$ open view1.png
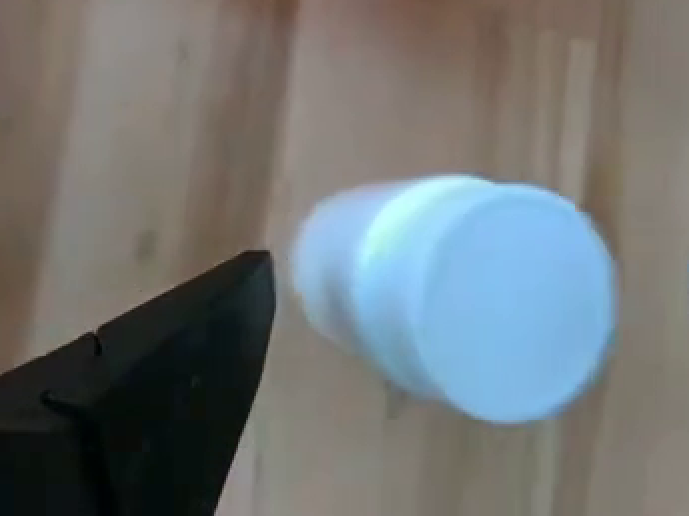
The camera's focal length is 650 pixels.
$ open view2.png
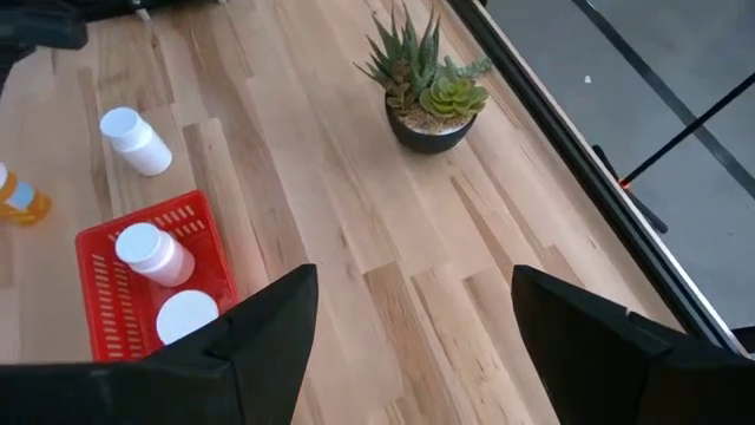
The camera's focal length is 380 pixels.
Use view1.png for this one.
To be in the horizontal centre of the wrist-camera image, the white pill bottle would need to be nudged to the left.
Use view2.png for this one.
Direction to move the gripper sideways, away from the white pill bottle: right.
